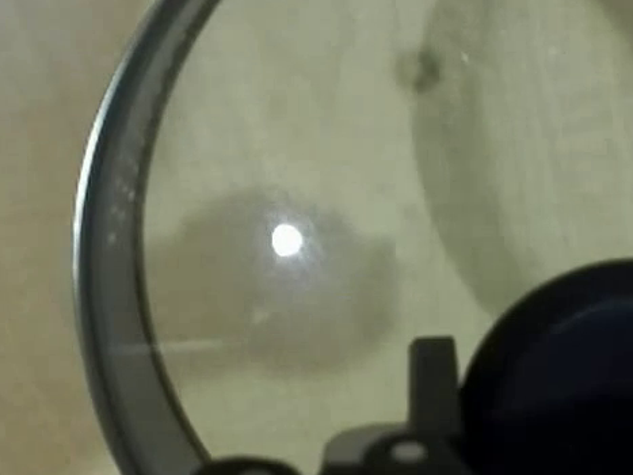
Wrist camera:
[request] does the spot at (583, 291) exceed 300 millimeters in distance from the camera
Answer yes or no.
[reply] No
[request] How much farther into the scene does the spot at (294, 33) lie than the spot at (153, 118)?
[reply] 81 millimeters
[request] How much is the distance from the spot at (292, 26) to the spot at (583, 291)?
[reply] 176 millimeters
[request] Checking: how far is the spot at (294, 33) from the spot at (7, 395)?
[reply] 169 millimeters
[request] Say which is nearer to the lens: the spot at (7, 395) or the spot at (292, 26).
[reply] The spot at (292, 26)
